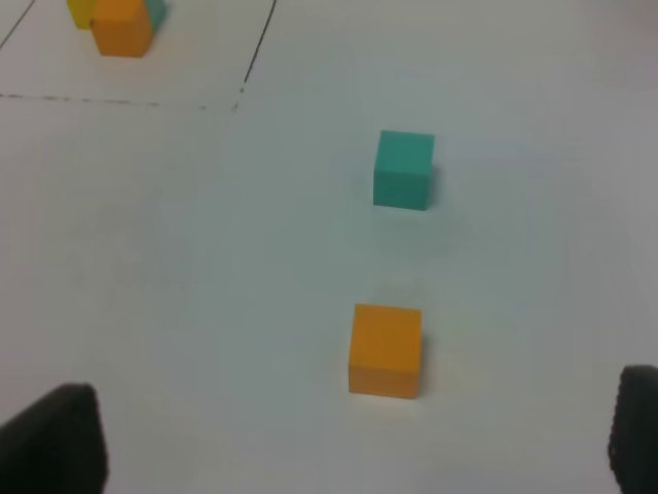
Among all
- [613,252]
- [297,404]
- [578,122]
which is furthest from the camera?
[578,122]

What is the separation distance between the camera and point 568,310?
41.4cm

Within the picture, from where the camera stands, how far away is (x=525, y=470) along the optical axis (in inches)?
13.78

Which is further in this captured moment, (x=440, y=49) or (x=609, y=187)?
(x=440, y=49)

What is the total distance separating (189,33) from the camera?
1.978 ft

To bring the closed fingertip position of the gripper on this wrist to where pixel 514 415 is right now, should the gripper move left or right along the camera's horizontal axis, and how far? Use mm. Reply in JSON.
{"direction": "right", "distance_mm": 105}

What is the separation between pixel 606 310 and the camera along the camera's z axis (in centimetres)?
41.4

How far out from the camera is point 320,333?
15.83 inches

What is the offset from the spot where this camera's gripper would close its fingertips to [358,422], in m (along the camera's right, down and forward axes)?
(0.013, 0.072, 0.246)

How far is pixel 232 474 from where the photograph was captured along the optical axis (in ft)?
1.14

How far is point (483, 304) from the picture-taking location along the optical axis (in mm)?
417

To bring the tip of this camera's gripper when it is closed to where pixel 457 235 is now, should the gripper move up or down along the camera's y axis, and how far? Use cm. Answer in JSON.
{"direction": "up", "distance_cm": 3.9}

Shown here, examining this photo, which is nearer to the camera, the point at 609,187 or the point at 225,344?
the point at 225,344

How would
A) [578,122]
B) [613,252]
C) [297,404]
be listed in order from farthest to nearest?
[578,122] → [613,252] → [297,404]

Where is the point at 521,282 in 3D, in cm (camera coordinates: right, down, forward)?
(12.9, 2.3, 42.7)

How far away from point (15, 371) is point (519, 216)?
1.160 ft

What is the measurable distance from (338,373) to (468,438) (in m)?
0.08

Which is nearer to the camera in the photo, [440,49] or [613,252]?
[613,252]

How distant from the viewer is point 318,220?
461mm

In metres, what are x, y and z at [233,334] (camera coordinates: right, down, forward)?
(-0.062, 0.056, 0.401)

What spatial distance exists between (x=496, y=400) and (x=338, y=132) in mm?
253

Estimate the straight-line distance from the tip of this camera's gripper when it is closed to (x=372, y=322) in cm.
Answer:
24.7

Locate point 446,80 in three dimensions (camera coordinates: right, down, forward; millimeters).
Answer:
(103, -149, 562)

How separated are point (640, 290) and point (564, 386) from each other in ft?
0.31

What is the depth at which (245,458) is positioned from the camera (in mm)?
353

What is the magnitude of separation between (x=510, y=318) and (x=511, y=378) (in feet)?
0.14

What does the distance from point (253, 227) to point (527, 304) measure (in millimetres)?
198
